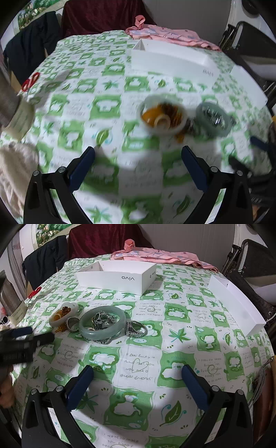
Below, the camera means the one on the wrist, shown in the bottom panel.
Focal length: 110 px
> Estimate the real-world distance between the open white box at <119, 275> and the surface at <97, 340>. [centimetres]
13.2 cm
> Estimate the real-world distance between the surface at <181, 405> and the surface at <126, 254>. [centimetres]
56.5 cm
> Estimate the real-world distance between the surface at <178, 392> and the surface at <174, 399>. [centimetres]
0.9 cm
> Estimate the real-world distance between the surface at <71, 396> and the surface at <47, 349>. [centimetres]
11.9 cm
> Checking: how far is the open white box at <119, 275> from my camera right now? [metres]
0.177 m
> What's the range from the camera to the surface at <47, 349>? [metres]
0.126 m
